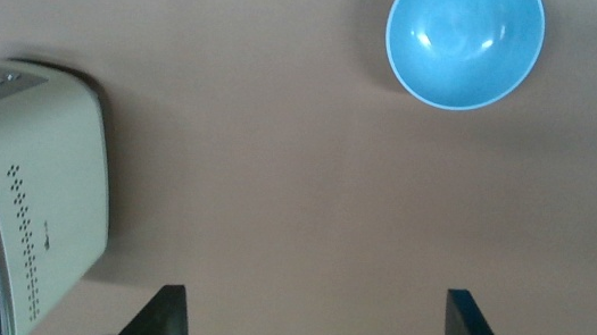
### Exercise: find the lateral displacement from the fingertips to the blue bowl at [466, 24]. (in cm) Reply in plain English.
12.8 cm to the right to line up with the blue bowl at [466, 24].

### gripper to the toaster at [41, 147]: go left or go right? Reply in plain English.
Looks like left.

### Measured only along the gripper's pointing direction, how far away from the fingertips is the toaster? (in cm) Reply in plain English.
Looks like 22.5 cm.

### If the end effector travels 50 cm straight along where it's pointed, does it stop short of the blue bowl at [466, 24]?
no

